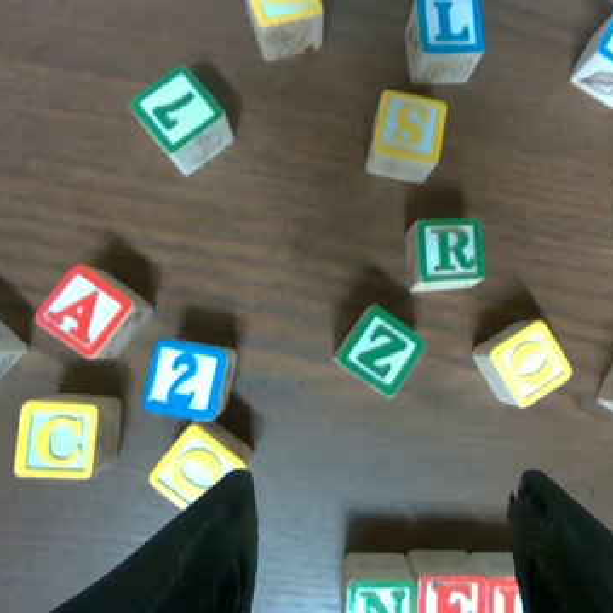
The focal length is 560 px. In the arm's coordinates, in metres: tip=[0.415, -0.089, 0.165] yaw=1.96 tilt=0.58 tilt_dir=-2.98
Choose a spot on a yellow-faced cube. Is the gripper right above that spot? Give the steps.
Yellow-faced cube: pixel (407, 130)
Spot straight below the gripper: (324, 413)
Gap right in the picture ≈ 0.033 m
Gap up in the picture ≈ 0.127 m
Picture right, in the arm's axes = (cos(yaw), sin(yaw)) = (cos(1.96), sin(1.96)) = (-0.379, 0.925)
Picture up, in the arm's axes = (-sin(yaw), cos(yaw)) = (-0.925, -0.379)
Move = gap right × picture right + gap up × picture up = 0.033 × (-0.379, 0.925) + 0.127 × (-0.925, -0.379) = (-0.130, -0.018) m
New position = tip + move = (0.415, -0.089) + (-0.130, -0.018) = (0.285, -0.107) m
Length of the move = √((-0.130)² + (-0.018)²) = 0.131 m
Lined up (within 0.02 m)? 0.131 ≥ 0.02, so no
